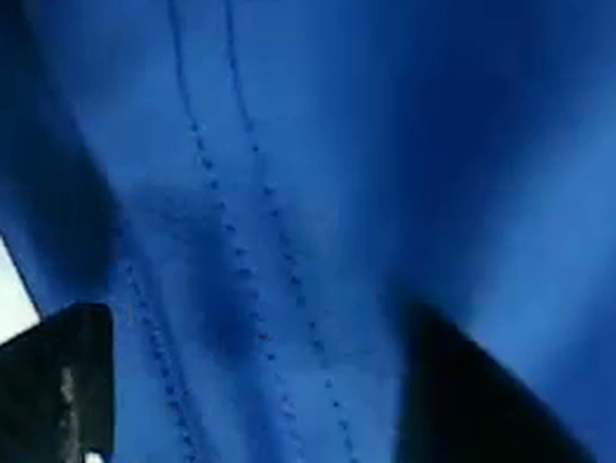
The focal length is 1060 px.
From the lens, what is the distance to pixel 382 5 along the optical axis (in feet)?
0.396

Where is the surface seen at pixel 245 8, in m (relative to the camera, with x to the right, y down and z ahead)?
(-0.007, -0.025, 0.118)

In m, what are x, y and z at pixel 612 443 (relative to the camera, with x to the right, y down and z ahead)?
(0.040, 0.028, 0.150)

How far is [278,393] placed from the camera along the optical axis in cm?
14.2

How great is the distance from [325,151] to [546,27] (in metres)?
0.028

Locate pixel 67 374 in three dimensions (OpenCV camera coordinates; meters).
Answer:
(-0.028, 0.017, 0.121)

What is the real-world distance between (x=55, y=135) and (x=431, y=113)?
0.045 metres

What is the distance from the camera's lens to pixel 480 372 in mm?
126

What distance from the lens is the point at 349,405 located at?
14.4 centimetres

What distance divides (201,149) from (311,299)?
25 mm

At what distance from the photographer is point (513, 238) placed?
5.20 inches

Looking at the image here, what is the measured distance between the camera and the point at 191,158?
12.5 cm

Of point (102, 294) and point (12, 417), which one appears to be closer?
point (12, 417)

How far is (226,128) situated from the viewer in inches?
4.89

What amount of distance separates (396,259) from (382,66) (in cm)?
2.5

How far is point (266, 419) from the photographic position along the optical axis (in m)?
0.144

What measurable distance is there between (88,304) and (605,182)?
0.212 feet

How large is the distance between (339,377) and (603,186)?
4.1 centimetres

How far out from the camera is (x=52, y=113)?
0.403ft
